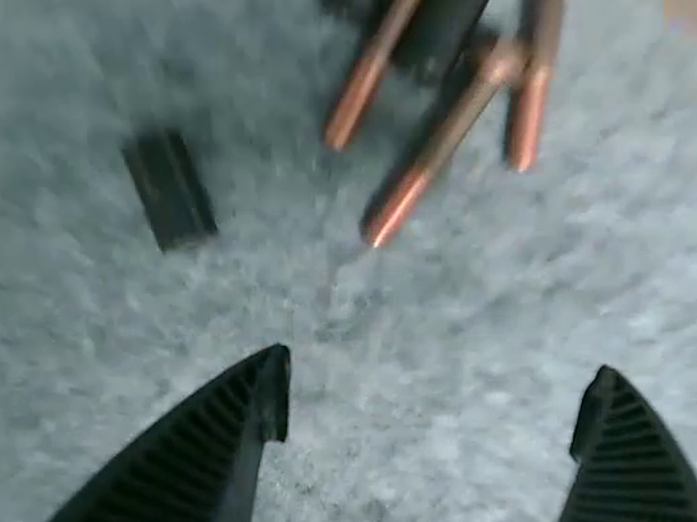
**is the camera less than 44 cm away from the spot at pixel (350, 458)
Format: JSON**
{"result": true}

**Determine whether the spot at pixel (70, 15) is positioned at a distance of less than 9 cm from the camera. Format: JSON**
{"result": false}

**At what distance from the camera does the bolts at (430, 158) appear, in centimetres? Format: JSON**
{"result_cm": 17.7}

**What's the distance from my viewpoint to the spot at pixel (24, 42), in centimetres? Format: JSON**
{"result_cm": 17.8}

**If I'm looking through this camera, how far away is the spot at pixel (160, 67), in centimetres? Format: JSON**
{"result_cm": 18.0}

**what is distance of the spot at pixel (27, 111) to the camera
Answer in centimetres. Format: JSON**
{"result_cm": 17.8}

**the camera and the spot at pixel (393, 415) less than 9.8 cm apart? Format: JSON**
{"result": false}

